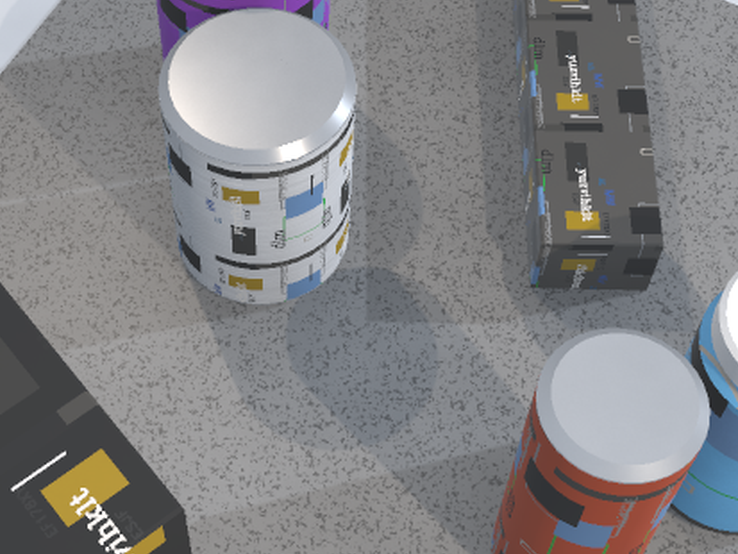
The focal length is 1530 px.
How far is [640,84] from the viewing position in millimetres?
662

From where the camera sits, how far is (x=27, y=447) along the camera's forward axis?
11.07 inches

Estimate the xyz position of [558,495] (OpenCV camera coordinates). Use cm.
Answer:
(6.0, 6.9, 49.2)

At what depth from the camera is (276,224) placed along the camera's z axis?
585mm

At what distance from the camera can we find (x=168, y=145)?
22.60 inches

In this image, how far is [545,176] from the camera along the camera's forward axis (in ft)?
2.087

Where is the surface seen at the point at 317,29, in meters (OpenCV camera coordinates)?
(-0.020, -0.094, 0.578)

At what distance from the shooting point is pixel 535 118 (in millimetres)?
651

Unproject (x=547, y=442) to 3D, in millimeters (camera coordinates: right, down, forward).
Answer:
(55, 51, 475)

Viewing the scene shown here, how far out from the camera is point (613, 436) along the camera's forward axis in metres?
0.470

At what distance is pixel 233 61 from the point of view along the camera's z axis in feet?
1.864

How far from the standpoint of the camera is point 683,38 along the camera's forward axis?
724 mm
